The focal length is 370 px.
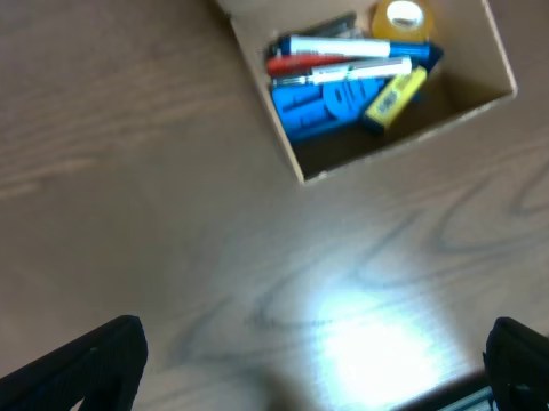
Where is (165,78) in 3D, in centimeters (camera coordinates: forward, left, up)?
(38.1, 10.7, 12.7)

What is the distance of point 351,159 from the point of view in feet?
1.246

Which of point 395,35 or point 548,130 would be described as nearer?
point 395,35

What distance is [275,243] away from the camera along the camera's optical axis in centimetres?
39.1

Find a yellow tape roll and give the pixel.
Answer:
[404, 17]

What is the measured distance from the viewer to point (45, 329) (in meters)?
0.402

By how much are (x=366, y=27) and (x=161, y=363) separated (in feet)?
1.328

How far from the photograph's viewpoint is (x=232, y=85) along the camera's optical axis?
380 mm

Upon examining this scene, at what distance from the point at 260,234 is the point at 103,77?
219 mm

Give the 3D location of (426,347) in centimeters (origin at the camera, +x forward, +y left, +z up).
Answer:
(39.6, -16.9, -15.9)

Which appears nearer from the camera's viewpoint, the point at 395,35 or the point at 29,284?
the point at 395,35

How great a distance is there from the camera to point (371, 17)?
1.181 ft

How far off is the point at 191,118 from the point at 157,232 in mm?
121

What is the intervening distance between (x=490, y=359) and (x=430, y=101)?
34.1 centimetres

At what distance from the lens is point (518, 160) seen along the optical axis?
1.243 feet

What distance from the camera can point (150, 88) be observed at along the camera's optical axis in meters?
0.382

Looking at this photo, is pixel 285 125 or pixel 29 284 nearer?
pixel 285 125

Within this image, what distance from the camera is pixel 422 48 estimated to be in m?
0.339
